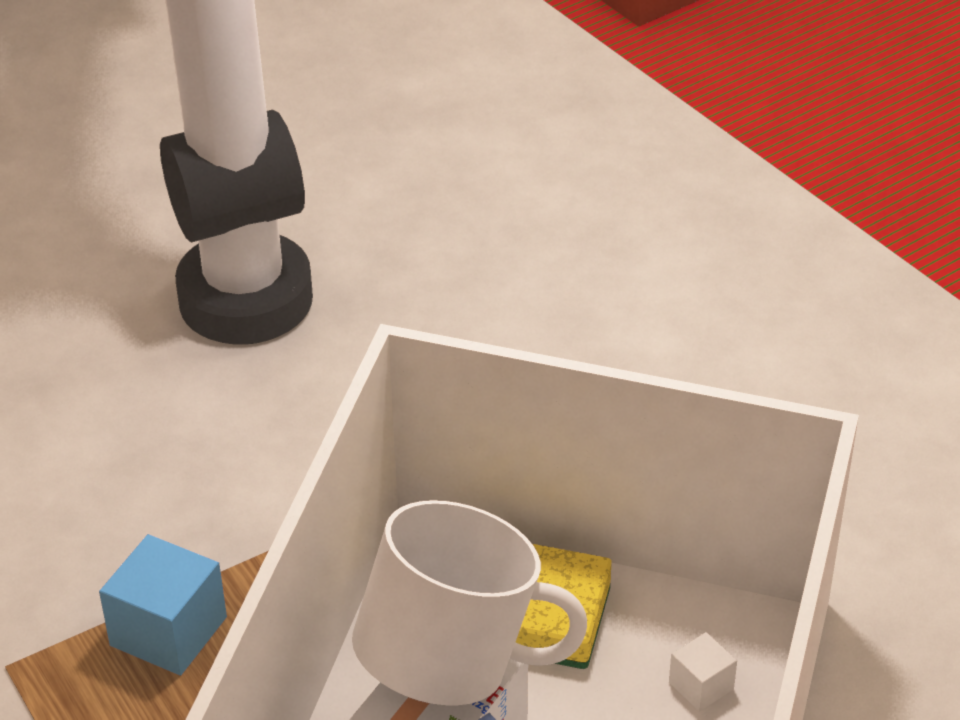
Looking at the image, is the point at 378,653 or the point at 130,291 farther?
the point at 130,291

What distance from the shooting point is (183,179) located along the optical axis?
144.1 cm

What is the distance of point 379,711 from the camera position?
1190 millimetres

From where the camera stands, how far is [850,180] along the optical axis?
9.222 ft

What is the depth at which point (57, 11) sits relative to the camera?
1870 millimetres

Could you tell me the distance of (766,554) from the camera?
1322 millimetres

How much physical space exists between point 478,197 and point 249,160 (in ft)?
0.876

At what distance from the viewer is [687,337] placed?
60.62 inches

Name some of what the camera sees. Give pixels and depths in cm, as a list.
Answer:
- mug (446, 623): 113.4 cm

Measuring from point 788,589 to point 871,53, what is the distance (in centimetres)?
183.6

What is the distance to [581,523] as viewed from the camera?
1.353 meters

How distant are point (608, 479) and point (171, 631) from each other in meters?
0.290

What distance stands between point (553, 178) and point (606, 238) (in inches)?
3.42

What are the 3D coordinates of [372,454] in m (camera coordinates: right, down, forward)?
(-0.068, 0.060, 1.304)

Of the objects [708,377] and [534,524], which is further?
[708,377]

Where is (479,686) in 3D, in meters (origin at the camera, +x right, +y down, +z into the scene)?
(0.000, 0.184, 1.166)

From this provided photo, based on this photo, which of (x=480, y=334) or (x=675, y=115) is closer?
(x=480, y=334)

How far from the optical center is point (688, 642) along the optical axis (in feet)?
4.328
